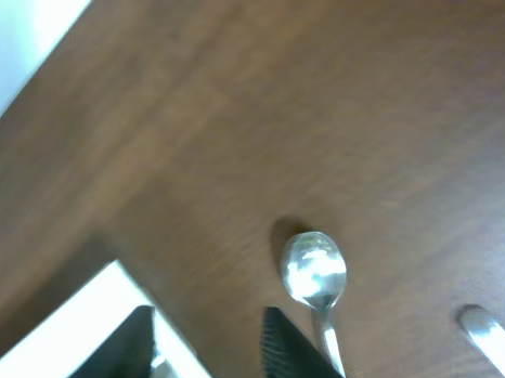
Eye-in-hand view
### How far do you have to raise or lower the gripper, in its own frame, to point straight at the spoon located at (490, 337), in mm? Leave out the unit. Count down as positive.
120

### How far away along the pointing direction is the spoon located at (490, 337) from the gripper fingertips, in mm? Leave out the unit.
108

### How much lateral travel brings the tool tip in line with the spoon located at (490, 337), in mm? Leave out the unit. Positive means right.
199

